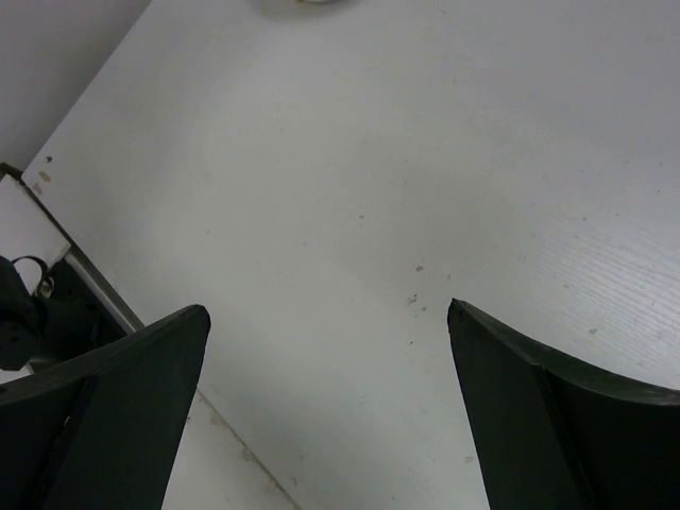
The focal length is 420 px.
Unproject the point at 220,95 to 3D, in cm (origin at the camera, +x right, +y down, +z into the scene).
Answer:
(-13.8, -18.4, 47.3)

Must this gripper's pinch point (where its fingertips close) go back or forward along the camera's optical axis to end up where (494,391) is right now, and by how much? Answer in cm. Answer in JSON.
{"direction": "back", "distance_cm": 4.4}

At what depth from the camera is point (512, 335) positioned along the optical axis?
108 millimetres

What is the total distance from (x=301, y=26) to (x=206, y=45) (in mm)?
128

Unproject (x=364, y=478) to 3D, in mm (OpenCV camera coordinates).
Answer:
(17, 165, 312)

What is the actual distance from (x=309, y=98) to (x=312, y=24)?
9.3 cm

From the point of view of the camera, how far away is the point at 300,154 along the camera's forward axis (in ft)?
1.348

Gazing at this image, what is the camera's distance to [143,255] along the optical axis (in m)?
0.450

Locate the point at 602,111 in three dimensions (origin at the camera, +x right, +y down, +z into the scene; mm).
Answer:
(202, -114, 321)

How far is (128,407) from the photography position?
94 millimetres

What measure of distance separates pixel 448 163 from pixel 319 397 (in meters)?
0.223

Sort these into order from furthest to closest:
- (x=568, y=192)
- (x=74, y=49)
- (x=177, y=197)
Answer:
1. (x=74, y=49)
2. (x=177, y=197)
3. (x=568, y=192)

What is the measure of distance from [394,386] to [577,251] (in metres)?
0.167

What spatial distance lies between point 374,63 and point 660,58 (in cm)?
23.3

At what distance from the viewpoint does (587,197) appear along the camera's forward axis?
1.012 ft

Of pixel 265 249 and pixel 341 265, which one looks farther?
pixel 265 249

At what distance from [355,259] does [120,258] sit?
0.275 metres

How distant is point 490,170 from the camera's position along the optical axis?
1.116ft

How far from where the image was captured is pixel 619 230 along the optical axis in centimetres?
29.5

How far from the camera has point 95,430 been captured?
0.269ft

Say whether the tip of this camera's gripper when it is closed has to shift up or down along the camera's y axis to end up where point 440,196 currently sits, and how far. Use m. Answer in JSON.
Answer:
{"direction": "up", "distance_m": 0.071}

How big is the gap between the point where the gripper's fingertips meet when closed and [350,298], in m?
0.206

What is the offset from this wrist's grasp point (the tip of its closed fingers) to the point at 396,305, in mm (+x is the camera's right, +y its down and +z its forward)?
(49, 19, 189)

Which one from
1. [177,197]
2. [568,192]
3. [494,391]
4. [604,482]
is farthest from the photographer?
[177,197]

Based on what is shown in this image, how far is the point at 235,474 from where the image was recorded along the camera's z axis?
1.140 feet

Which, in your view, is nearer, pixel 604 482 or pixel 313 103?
pixel 604 482

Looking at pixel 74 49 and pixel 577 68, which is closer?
pixel 577 68
